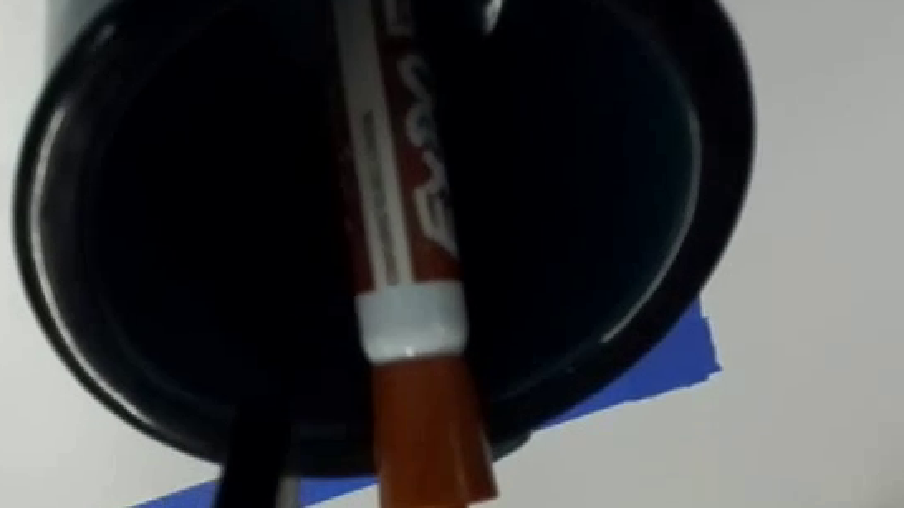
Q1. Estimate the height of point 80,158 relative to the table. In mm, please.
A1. Its height is 95 millimeters.

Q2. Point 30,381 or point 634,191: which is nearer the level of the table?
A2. It's point 30,381.

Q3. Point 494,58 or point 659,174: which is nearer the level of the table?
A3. It's point 494,58.

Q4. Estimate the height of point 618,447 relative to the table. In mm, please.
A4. Its height is 0 millimeters.

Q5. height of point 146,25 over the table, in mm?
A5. It's 93 millimeters up.

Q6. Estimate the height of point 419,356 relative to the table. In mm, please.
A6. It's 94 millimeters up.

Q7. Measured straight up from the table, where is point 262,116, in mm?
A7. It's 36 millimeters up.

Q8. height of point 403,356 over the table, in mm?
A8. It's 94 millimeters up.

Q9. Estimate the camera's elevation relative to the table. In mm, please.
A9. It's 224 millimeters up.

